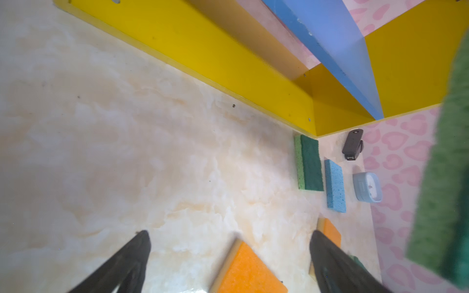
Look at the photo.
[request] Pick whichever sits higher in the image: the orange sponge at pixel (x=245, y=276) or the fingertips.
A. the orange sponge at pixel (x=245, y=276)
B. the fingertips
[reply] B
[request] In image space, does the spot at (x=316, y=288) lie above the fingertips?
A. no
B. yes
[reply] A
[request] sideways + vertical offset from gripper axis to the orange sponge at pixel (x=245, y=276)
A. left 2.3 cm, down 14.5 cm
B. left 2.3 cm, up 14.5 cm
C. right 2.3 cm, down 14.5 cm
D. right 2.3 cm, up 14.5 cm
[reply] C
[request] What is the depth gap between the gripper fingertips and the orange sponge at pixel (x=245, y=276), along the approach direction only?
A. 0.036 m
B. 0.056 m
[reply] B
